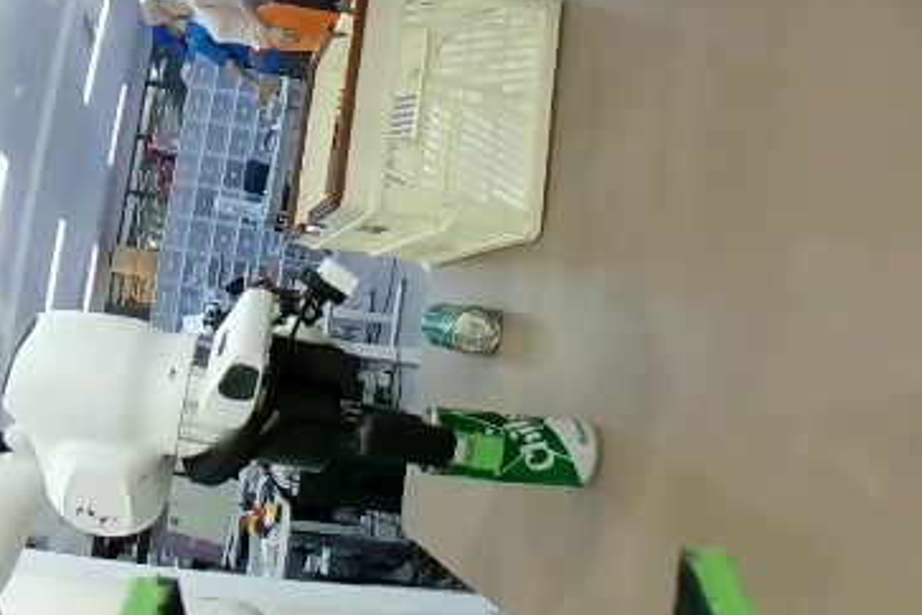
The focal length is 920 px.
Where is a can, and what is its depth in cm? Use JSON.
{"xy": [504, 448], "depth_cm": 66.1}
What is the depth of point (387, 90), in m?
0.833
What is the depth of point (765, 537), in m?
0.454
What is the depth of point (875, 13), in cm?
40.7
